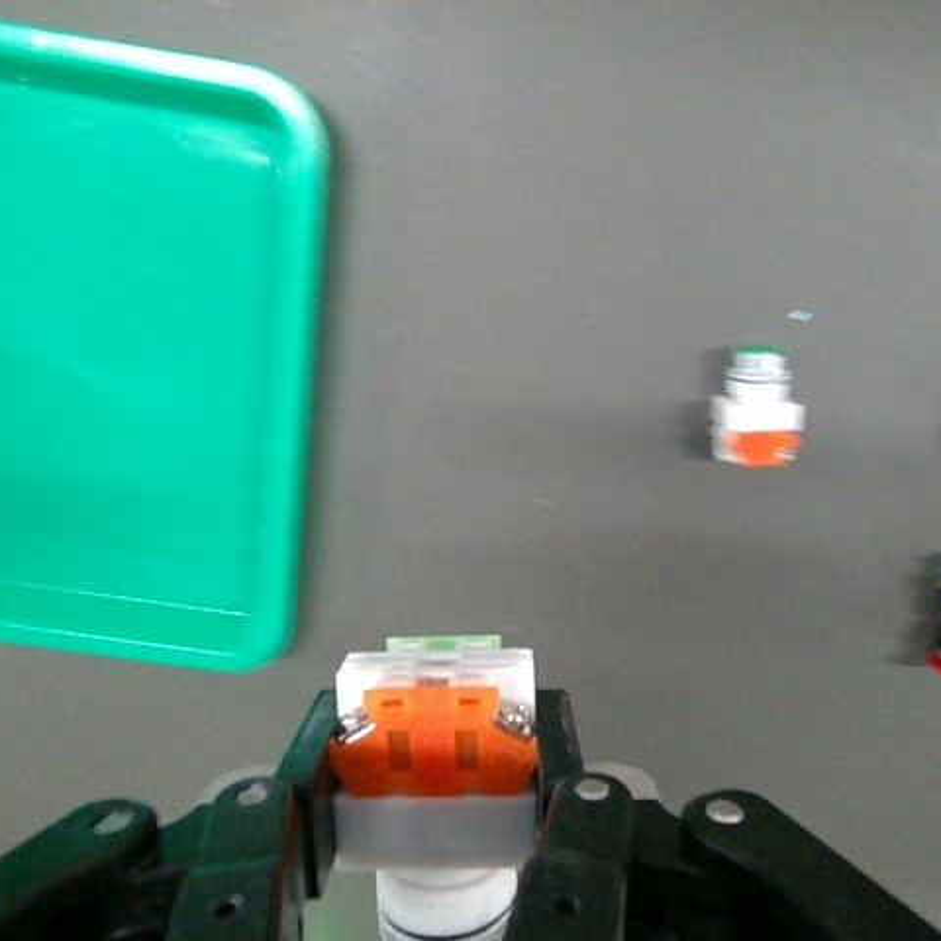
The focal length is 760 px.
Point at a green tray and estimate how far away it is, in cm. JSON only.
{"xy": [91, 214], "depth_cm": 39.5}
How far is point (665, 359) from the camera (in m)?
0.42
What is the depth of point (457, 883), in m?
0.14
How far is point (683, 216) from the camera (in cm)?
39.8
